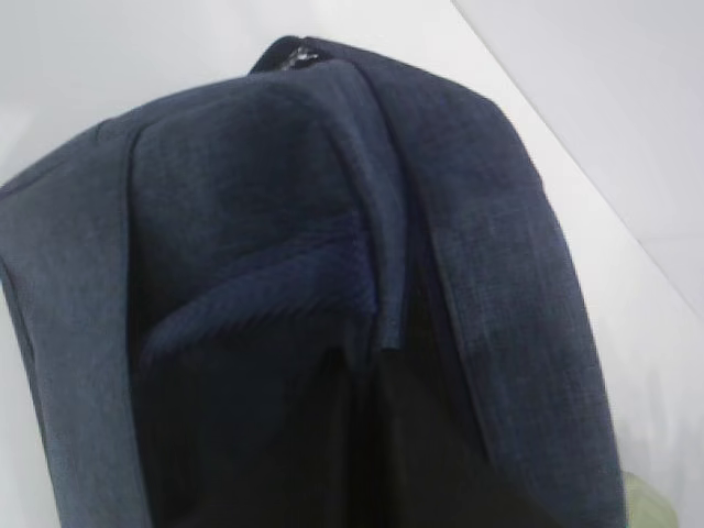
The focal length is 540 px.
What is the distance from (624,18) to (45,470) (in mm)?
452

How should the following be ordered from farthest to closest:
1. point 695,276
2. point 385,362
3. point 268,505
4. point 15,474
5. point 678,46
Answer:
point 695,276 → point 678,46 → point 15,474 → point 385,362 → point 268,505

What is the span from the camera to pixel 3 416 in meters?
0.218

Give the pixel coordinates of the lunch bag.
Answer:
(275, 220)

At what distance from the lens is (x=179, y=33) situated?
283 millimetres

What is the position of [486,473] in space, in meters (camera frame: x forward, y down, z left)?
(0.073, 0.031, -0.018)

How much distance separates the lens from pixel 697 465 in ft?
2.135

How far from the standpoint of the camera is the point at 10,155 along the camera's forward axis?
0.750ft

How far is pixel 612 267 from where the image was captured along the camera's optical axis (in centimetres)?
56.4

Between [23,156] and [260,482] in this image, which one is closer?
[260,482]

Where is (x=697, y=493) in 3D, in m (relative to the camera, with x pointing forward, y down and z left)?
(0.642, 0.292, -0.408)

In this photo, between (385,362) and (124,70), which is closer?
(385,362)

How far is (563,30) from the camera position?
0.424 metres

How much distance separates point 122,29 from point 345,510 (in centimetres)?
26.6

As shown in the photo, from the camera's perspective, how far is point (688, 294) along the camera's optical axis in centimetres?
67.8

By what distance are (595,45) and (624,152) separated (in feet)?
0.418

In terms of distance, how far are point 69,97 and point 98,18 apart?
0.140ft

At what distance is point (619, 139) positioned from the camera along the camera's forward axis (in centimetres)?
49.9
